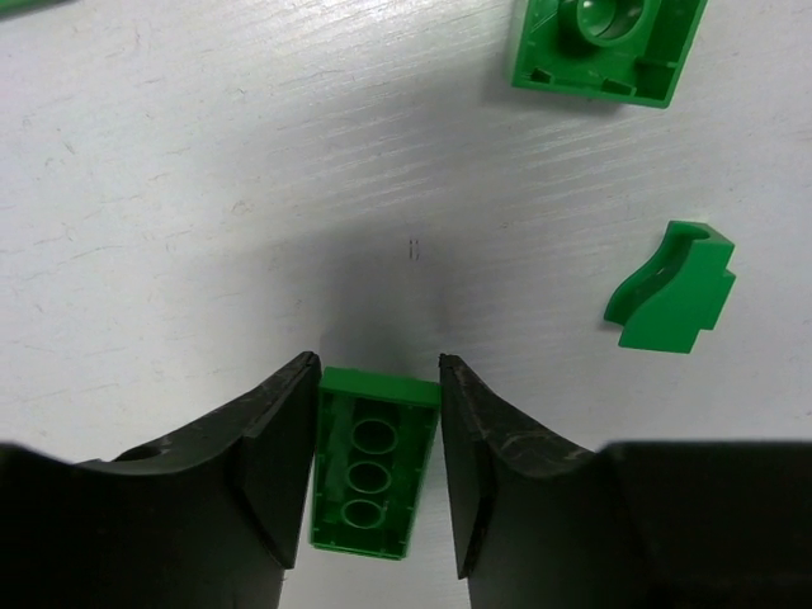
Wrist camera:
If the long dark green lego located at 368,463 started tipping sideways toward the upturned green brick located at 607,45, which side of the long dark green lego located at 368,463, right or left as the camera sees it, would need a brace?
right
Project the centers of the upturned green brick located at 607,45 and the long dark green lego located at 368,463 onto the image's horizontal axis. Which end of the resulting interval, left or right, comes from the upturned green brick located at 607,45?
right
